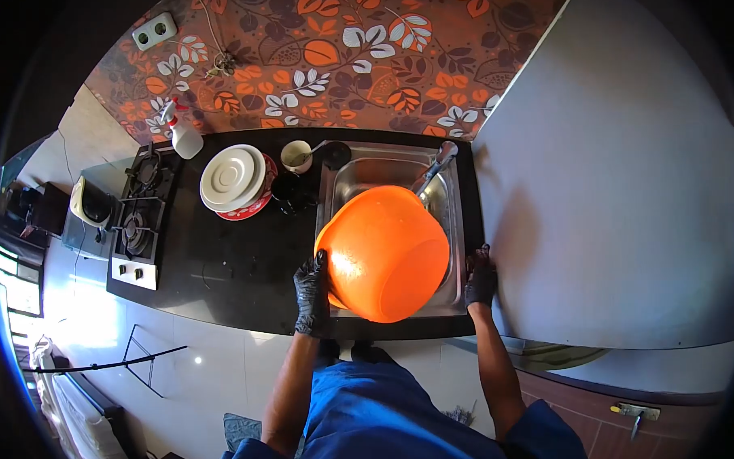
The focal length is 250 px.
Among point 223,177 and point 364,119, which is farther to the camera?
point 364,119

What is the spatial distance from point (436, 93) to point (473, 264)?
476mm

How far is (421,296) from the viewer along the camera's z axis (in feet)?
1.306

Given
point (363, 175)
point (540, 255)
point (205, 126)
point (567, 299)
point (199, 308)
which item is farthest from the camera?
point (363, 175)

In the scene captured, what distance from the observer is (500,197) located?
58.3cm

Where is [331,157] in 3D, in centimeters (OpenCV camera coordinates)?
(-10.2, -20.5, 68.8)

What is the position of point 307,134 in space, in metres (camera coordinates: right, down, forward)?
(-0.220, -0.347, 0.848)

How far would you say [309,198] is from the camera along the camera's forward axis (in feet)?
1.958

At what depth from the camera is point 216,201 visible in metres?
0.547

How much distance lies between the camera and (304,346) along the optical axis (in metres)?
0.362

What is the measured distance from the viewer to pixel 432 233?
39.0 centimetres

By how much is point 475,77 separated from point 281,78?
49.4cm

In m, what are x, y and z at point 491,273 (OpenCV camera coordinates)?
(0.333, 0.117, 0.603)

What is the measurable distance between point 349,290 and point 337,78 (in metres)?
0.514

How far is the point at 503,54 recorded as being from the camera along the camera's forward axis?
16.18 inches

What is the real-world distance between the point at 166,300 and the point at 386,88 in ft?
2.913

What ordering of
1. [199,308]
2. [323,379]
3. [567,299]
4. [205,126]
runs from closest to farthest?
[567,299], [323,379], [199,308], [205,126]

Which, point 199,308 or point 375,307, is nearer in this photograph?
point 375,307

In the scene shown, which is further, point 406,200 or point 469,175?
point 469,175

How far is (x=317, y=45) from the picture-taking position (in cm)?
44.8

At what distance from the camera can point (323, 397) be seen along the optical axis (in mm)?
419

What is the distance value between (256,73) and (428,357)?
5.186 feet

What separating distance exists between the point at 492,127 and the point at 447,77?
0.660 ft
